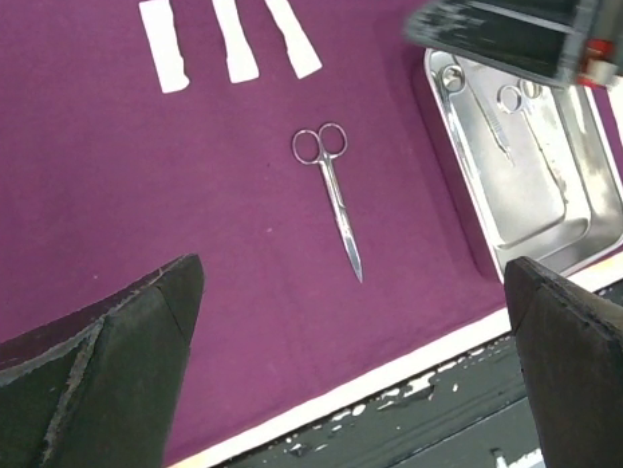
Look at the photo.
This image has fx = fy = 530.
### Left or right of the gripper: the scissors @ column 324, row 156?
left

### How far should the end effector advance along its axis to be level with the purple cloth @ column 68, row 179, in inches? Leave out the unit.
7

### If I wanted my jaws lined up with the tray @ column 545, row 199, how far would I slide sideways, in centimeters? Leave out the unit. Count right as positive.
19

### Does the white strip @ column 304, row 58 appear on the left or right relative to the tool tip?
left

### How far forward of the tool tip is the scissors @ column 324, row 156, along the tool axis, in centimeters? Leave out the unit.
24

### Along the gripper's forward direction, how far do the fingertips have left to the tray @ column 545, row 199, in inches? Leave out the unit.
10

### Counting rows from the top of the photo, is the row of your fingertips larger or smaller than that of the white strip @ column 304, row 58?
larger

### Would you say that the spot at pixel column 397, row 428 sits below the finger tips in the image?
yes

